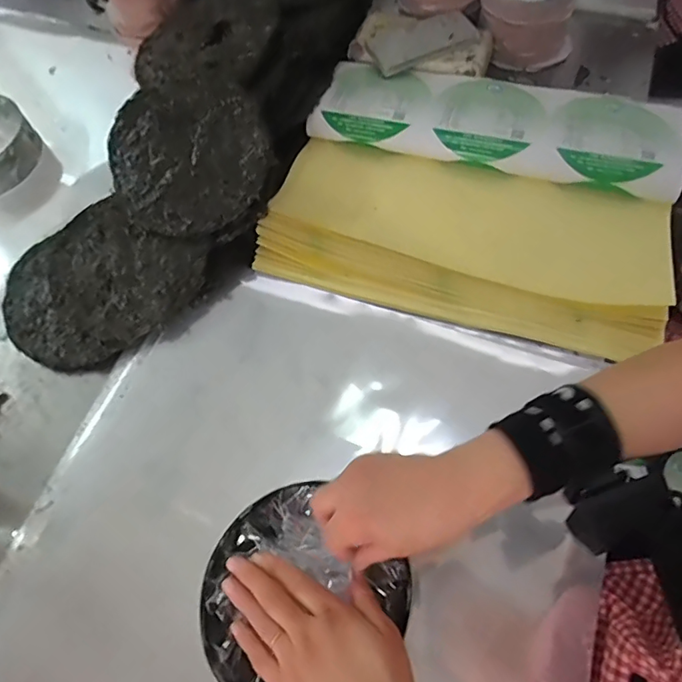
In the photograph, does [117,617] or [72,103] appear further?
[72,103]

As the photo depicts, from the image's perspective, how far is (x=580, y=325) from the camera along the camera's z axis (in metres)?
0.561

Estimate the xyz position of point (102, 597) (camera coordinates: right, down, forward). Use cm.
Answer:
(-23.1, 24.7, 51.6)

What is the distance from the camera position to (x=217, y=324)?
0.603m

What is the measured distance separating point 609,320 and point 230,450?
0.445m

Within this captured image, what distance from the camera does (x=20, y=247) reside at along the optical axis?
0.691 meters

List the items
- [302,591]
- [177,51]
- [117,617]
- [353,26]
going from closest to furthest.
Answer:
[302,591]
[117,617]
[177,51]
[353,26]

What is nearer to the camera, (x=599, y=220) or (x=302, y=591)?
(x=302, y=591)

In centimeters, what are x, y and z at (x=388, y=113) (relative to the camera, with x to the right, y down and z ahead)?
(6.6, -31.7, 67.4)

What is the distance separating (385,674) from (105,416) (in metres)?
0.386

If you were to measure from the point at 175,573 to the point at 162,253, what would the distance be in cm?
35.5

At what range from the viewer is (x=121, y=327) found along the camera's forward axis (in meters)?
0.592

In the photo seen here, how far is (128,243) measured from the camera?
62.3 centimetres

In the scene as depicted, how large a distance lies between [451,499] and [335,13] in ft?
2.365

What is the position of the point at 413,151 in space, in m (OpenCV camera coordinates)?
(0.099, -0.261, 0.666)

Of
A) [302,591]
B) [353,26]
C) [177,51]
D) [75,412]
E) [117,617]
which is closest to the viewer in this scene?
[302,591]

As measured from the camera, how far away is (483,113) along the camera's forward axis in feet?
2.137

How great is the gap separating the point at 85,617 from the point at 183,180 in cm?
47.4

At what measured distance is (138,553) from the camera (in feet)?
1.762

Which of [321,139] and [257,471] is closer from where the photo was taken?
[257,471]

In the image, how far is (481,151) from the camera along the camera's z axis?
0.639 m

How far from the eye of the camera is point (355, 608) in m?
0.402

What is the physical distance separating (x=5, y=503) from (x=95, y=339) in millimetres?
189
